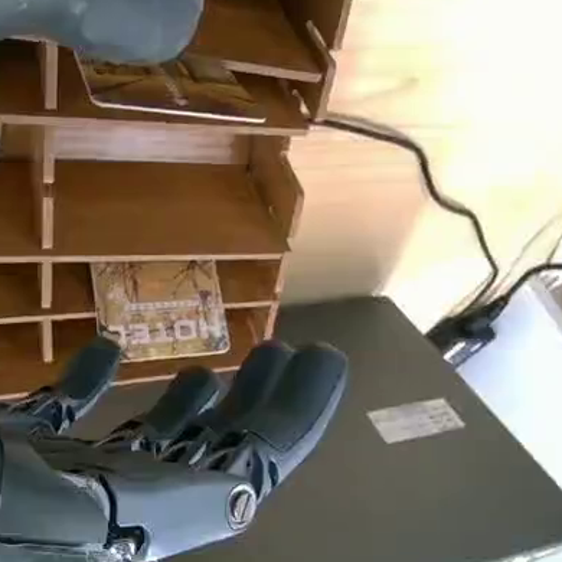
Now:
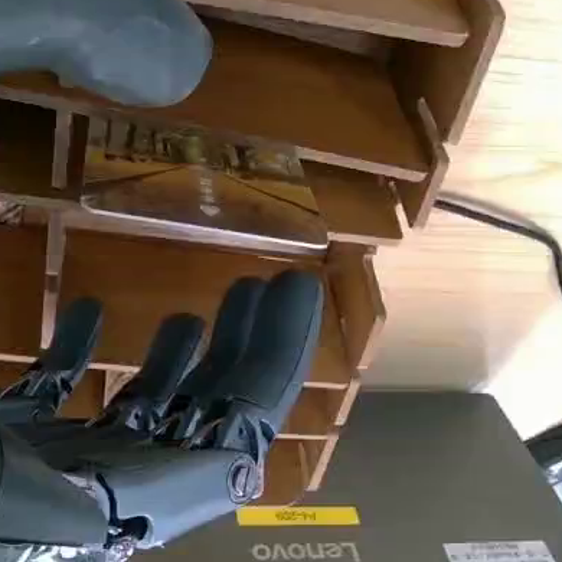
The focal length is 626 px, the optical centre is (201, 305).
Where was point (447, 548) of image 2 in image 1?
[370, 415]
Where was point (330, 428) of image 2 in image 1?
[272, 296]
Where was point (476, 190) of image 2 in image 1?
[354, 109]
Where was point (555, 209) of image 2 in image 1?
[418, 120]
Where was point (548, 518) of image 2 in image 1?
[445, 381]
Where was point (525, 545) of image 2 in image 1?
[430, 403]
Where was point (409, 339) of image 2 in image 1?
[317, 252]
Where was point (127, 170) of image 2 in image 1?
[114, 80]
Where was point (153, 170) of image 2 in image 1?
[131, 80]
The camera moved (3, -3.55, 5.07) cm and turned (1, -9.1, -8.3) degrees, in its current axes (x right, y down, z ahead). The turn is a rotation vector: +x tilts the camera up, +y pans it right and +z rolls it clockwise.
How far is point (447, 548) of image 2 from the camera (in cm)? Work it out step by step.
In image 1: (370, 415)
Lens distortion: small
Without the rotation = (370, 415) rotated by (-1, 9.1, 8.3) degrees = (463, 465)
Disparity in y = 465 − 548 = -83 px
Pixels from centre = 465 − 305 = 160 px
Depth = (focal length × move down − pixels from centre × move ahead) ÷ disparity = (626 × (-3.55) − 160 × 5.07) ÷ (-83) = (-2222.3 − 811.2) ÷ (-83) = -3033.5 ÷ (-83) = 36.5 cm
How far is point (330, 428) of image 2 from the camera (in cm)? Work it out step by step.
In image 1: (272, 296)
Lens distortion: small
Without the rotation = (272, 296) rotated by (-1, 9.1, 8.3) degrees = (375, 325)
Disparity in y = 325 − 428 = -103 px
Pixels from centre = 325 − 305 = 20 px
Depth = (focal length × move down − pixels from centre × move ahead) ÷ disparity = (626 × (-3.55) − 20 × 5.07) ÷ (-103) = (-2222.3 − 101.4) ÷ (-103) = -2323.7 ÷ (-103) = 22.6 cm
